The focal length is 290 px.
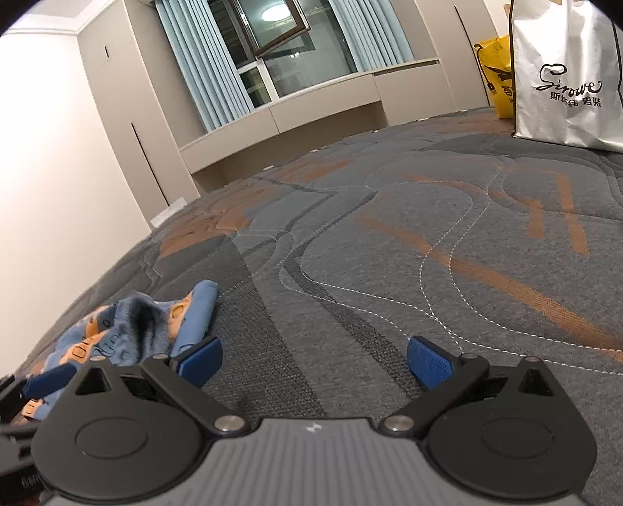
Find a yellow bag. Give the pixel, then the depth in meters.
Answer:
(497, 62), 0.468 meters

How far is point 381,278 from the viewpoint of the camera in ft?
0.767

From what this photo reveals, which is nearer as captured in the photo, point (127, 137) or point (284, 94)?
point (127, 137)

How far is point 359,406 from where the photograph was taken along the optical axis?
0.132 metres

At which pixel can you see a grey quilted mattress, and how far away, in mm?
[389, 241], 280 mm

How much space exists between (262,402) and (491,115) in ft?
3.822

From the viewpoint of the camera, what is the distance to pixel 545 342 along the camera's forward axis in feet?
0.388

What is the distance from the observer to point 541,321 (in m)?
0.131

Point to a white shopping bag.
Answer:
(565, 74)

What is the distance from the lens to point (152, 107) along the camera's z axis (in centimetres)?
156.5

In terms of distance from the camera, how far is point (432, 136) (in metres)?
0.719

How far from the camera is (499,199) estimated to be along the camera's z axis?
0.916 ft

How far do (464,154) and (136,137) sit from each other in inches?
84.19

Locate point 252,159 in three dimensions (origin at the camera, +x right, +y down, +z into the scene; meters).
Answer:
(-0.483, -0.855, 2.101)

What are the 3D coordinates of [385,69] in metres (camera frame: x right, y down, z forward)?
(0.435, -1.232, 1.432)

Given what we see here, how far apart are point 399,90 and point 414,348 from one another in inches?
72.71

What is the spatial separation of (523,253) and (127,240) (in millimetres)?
2229

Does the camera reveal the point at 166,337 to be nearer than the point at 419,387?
No

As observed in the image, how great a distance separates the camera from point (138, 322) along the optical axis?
214 mm

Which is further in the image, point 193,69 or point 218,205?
point 193,69
